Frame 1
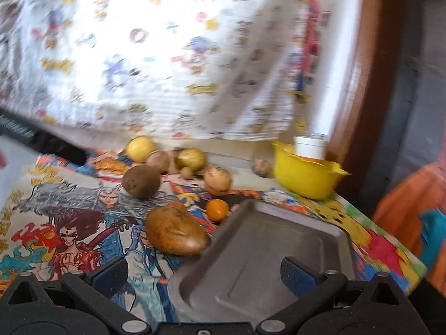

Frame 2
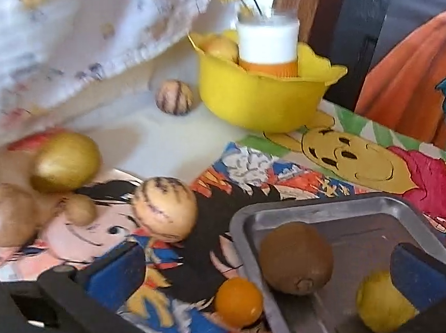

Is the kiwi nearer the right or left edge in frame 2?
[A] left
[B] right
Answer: B
